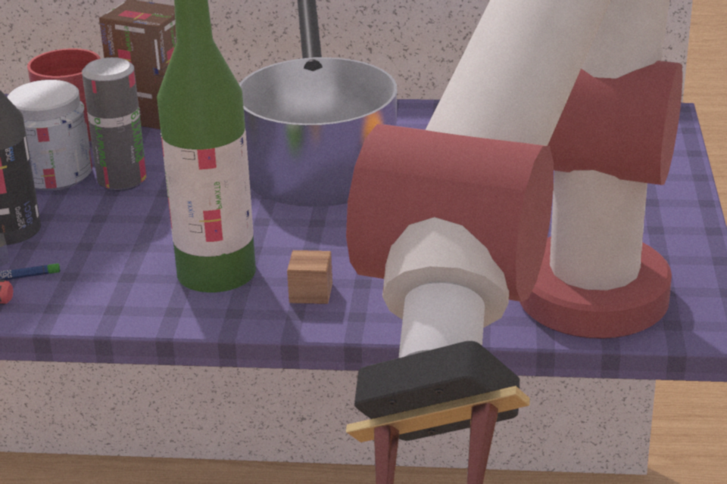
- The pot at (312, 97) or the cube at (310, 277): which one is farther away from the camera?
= pot
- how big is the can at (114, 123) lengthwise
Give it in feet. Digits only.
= 0.5
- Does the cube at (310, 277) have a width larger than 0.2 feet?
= nope
